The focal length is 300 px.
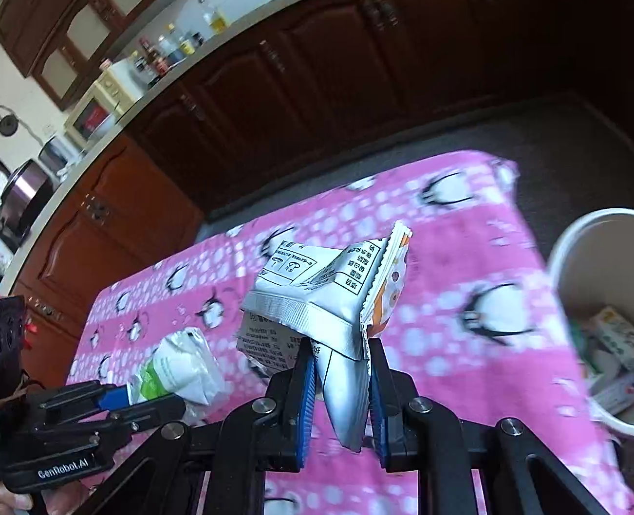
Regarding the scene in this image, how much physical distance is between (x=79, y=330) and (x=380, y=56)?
1.45m

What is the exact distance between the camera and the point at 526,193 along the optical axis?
0.81 meters

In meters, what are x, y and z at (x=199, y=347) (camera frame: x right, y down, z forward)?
(-0.073, 0.055, 0.170)

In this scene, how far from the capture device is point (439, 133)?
1.17 meters

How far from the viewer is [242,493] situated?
46 millimetres

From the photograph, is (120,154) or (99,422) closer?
(99,422)

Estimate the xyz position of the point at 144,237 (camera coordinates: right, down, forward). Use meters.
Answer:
(-0.764, -0.095, 1.174)

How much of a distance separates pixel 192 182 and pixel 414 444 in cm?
155.6

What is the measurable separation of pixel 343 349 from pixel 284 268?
59 mm

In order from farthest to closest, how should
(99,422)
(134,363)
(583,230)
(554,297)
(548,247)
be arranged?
(548,247) → (134,363) → (583,230) → (554,297) → (99,422)

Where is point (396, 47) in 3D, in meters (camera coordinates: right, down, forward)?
(0.279, -0.783, 0.887)

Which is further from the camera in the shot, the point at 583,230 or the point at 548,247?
the point at 548,247

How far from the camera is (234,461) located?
55 millimetres

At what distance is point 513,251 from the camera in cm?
20.2

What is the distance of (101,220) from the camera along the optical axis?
0.97 metres

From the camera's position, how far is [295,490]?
0.570 ft

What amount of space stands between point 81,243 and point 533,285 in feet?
4.11

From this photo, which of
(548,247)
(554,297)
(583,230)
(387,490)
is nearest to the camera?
(387,490)

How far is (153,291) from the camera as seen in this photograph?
449 millimetres

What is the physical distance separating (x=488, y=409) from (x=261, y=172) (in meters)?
1.37

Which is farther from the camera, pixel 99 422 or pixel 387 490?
pixel 387 490

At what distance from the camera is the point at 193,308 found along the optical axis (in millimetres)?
363

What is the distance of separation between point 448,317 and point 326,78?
43.15 inches
